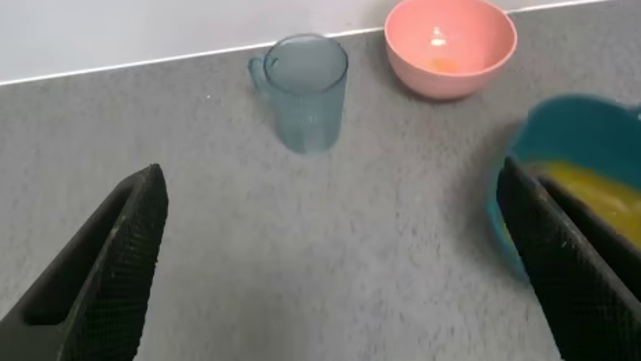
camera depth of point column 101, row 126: 55.3 centimetres
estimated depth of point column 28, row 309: 7.3 centimetres
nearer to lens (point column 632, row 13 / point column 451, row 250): point column 451, row 250
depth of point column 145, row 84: 59.1 centimetres
